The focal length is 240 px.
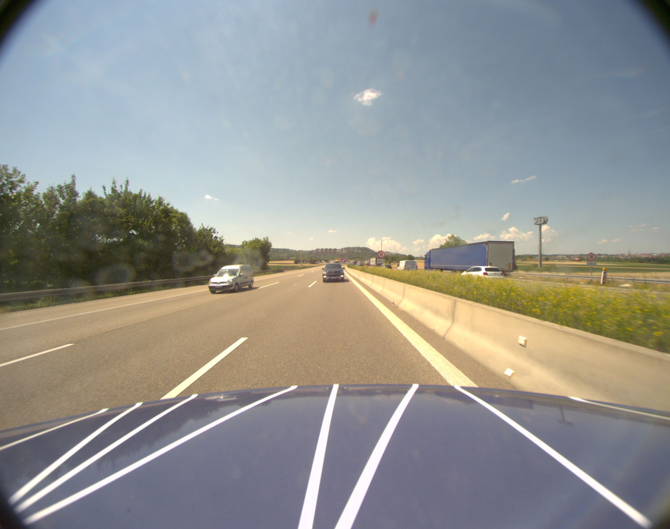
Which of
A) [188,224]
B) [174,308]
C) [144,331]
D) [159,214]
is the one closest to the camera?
[144,331]

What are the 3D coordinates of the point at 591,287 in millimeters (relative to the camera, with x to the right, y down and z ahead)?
(20163, 1580, 18612)

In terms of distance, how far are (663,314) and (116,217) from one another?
26535mm

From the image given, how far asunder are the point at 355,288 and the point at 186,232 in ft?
73.0

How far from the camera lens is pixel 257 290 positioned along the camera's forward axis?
16161 mm

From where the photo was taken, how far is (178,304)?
11.3 m

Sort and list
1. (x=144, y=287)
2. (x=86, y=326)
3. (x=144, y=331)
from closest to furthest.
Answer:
(x=144, y=331) < (x=86, y=326) < (x=144, y=287)

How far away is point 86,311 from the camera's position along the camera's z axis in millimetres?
9939

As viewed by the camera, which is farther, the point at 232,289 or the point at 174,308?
the point at 232,289

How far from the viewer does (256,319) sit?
7.48m

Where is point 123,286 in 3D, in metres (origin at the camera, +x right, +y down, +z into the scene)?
(-13.71, 1.25, 15.18)

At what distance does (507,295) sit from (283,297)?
32.2 ft

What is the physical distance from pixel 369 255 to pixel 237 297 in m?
12.9

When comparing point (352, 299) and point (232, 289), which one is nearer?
point (352, 299)

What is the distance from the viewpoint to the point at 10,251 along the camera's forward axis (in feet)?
8.03

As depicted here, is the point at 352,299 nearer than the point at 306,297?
Yes

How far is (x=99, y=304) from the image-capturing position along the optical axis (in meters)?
12.1

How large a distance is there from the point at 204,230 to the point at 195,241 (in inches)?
207

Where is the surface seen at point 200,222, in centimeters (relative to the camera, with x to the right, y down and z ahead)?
(-1720, -564, 2989)

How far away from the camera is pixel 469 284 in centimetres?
642

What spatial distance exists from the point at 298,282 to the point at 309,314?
48.0 feet

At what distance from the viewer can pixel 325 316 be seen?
25.0 ft

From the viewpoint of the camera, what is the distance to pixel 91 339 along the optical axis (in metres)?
5.89
